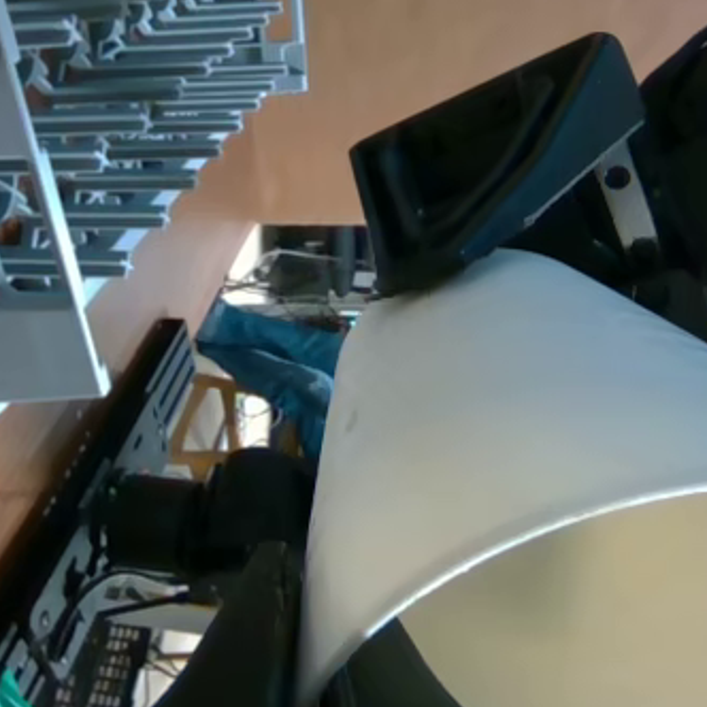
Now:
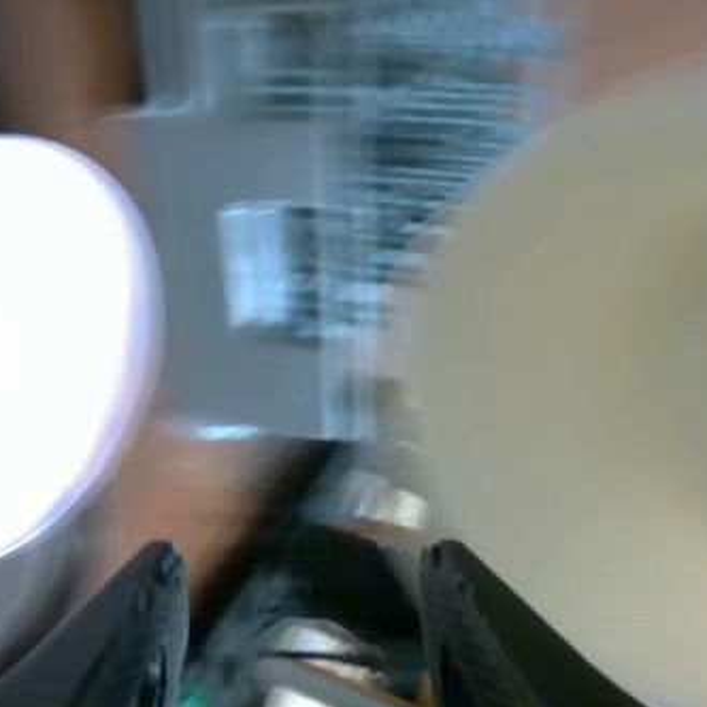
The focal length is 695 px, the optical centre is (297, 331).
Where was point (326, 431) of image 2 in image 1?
[103, 387]
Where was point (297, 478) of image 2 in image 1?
[104, 433]
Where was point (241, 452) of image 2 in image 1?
[32, 420]
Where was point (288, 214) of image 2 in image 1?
[1, 167]
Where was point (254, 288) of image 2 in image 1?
out of view
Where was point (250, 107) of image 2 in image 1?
out of view
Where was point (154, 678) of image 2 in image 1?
on the gripper
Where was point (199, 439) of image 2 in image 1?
out of view
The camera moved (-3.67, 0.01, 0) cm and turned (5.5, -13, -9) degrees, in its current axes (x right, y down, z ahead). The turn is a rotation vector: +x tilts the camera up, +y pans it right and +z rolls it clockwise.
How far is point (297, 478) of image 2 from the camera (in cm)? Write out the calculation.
Same point in image 1: (104, 433)
Lens distortion: small
With the camera's turn undone = (104, 433) rotated by (-5.5, 13, 9) degrees = (246, 478)
Disparity in x = 246 - 297 = -51 px
Pixels from centre = 246 - 297 = -51 px
Depth = (focal length * move right - pixels from centre * move ahead) / disparity = (695 * (-3.67) - (-51) * 0) / (-51) = (-2550.65 - 0) / (-51) = -2550.65 / (-51) = 50.0 cm
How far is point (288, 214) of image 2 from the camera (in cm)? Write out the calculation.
Same point in image 1: (1, 167)
Lens distortion: small
With the camera's turn undone = (1, 167) rotated by (-5.5, 13, 9) degrees = (198, 215)
Disparity in x = 198 - 288 = -90 px
Pixels from centre = 198 - 297 = -99 px
Depth = (focal length * move right - pixels from centre * move ahead) / disparity = (695 * (-3.67) - (-99) * 0) / (-90) = (-2550.65 - 0) / (-90) = -2550.65 / (-90) = 28.3 cm
